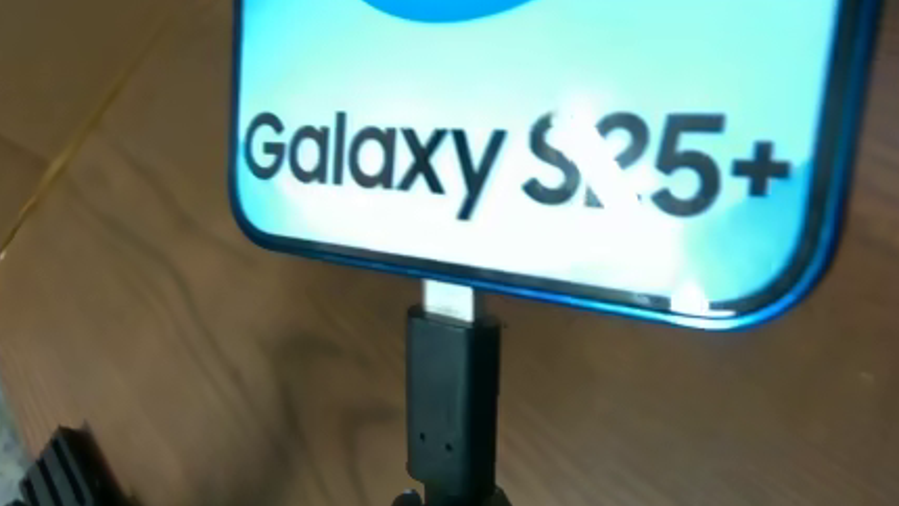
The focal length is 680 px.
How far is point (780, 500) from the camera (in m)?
0.274
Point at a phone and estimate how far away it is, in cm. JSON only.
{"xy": [550, 103], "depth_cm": 7.0}
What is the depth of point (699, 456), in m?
0.297
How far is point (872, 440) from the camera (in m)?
0.265
